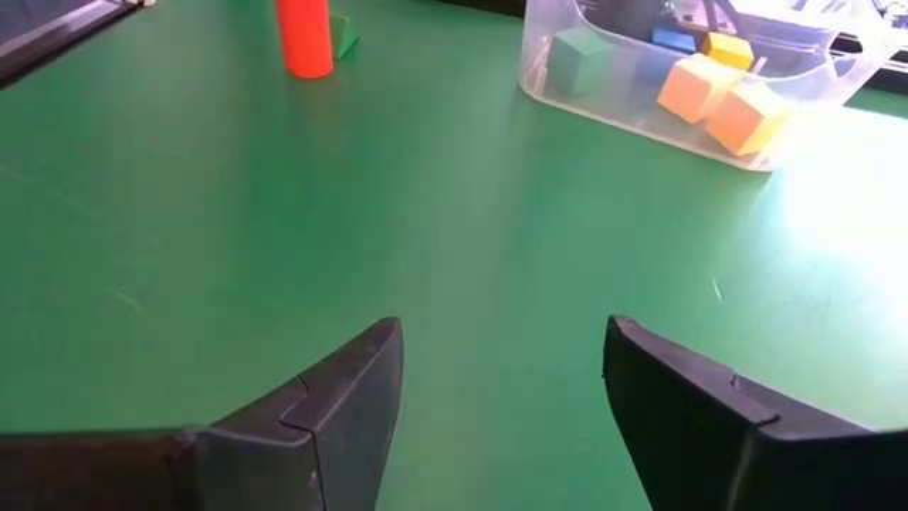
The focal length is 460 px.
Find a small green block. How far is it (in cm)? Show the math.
Position in the image: (578, 51)
Opposite edges: (548, 57), (606, 62)
Size in the image = √((606 − 548)² + (62 − 57)²) = 58 px
Physical size ≈ 3.6 cm
Depth = focal length × physical size ÷ size in the image = 460 × 3.6 ÷ 58 = 28.6 cm
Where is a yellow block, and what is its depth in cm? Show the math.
Position in the image: (727, 48)
Opposite edges: (704, 42), (753, 58)
Size in the image = √((753 − 704)² + (58 − 42)²) = 52 px
Physical size ≈ 3.4 cm
Depth = focal length × physical size ÷ size in the image = 460 × 3.4 ÷ 52 = 30.1 cm
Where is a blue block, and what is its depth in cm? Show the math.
Position in the image: (678, 37)
Opposite edges: (651, 34), (695, 46)
Size in the image = √((695 − 651)² + (46 − 34)²) = 46 px
Physical size ≈ 3.5 cm
Depth = focal length × physical size ÷ size in the image = 460 × 3.5 ÷ 46 = 35.0 cm
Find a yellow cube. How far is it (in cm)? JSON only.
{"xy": [748, 119], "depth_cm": 27.3}
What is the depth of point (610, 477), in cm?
15.6
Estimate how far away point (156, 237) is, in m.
0.20
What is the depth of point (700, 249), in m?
0.24
